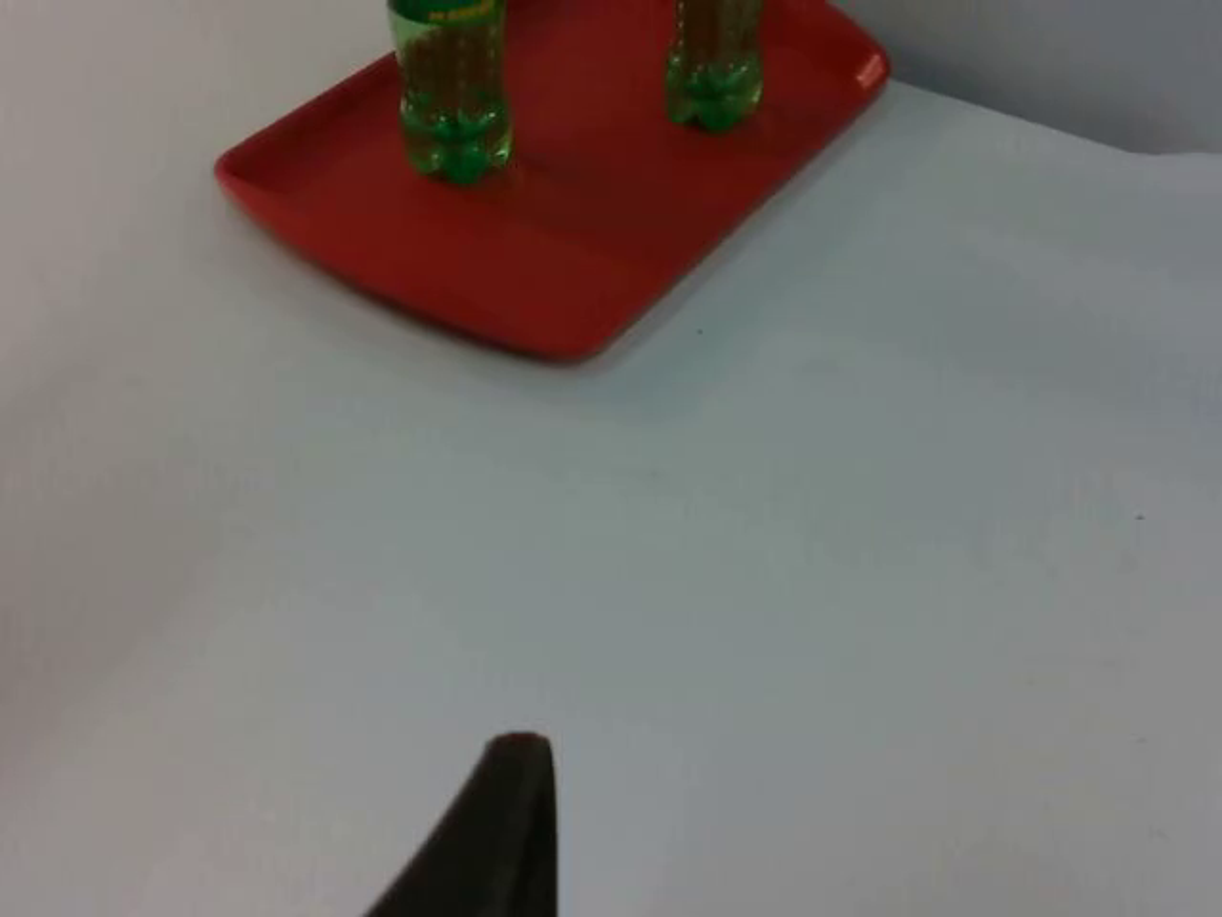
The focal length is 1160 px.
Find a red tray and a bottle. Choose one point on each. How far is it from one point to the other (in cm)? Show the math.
Red tray: at (541, 258), depth ≈ 61.3 cm
Bottle: at (455, 123), depth ≈ 63.4 cm
Offset across the image ≈ 9.1 cm
Depth offset = 63.4 - 61.3 = 2.1 cm
Distance = √(offset across the image² + depth offset²) = √(9.1² + 2.1²) = 9.3 cm
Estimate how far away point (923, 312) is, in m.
0.60
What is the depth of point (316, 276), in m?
0.61
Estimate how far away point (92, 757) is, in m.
0.42
